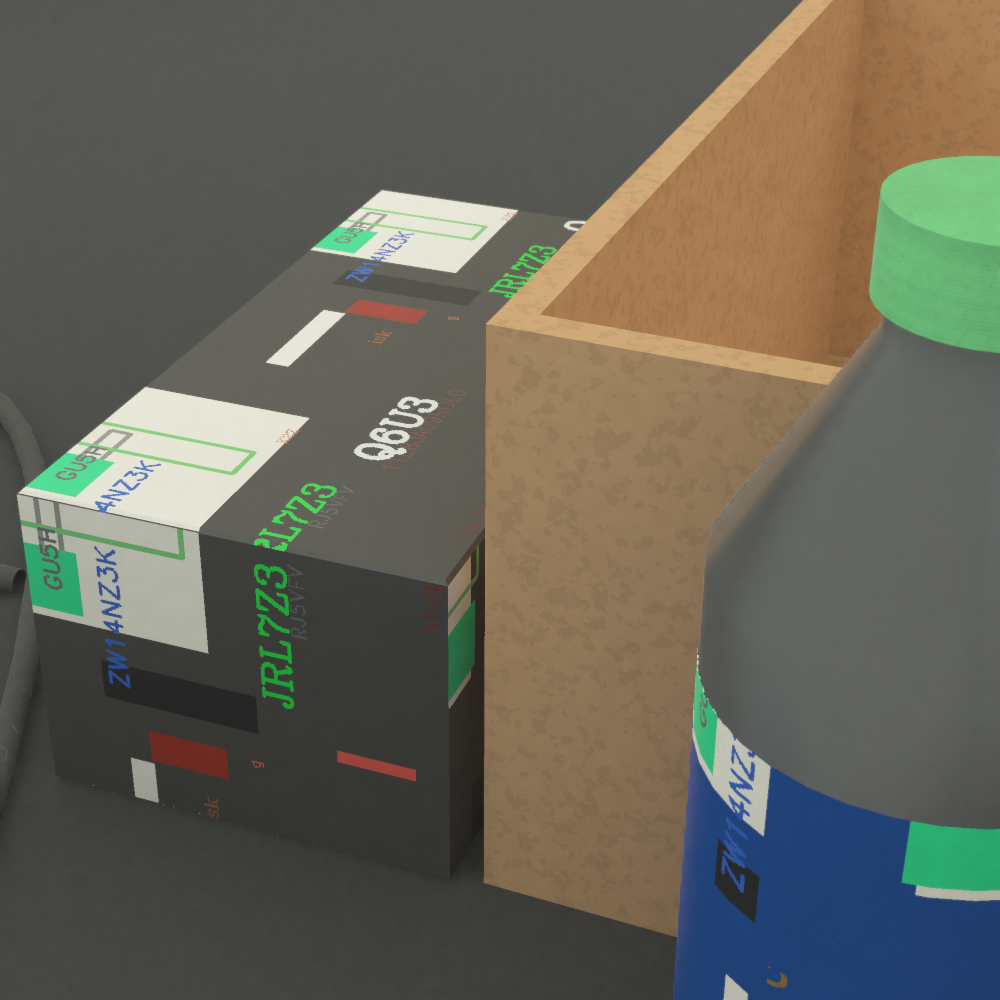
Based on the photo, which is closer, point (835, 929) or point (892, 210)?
point (892, 210)

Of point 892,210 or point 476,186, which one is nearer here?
point 892,210

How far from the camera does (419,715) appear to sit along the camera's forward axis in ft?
1.165

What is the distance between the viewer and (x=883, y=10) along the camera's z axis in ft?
1.700

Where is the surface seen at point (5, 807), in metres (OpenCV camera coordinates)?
(-0.102, 0.063, 0.392)

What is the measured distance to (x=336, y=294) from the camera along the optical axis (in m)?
0.445

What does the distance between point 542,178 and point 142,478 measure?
0.366m

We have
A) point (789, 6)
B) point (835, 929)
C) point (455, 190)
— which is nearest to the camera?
point (835, 929)

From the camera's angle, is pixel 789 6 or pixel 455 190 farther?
pixel 789 6

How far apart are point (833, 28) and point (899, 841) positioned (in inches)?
11.91

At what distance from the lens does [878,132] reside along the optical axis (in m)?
0.534

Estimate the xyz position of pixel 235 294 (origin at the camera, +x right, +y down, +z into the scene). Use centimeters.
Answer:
(-8.5, -6.6, 61.4)

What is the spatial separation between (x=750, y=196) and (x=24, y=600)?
194 millimetres

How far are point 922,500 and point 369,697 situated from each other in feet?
0.510

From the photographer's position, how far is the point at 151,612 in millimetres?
367

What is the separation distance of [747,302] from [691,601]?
15.2 cm

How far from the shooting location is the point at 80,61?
82.5 cm

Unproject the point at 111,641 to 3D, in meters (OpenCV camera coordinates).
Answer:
(-0.076, 0.028, 0.375)

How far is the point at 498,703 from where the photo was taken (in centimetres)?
35.0

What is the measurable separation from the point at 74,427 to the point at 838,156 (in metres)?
0.226

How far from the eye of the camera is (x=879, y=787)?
233 mm

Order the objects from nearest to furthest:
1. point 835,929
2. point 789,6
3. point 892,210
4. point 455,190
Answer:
1. point 892,210
2. point 835,929
3. point 455,190
4. point 789,6

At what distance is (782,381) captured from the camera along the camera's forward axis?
29.7 cm
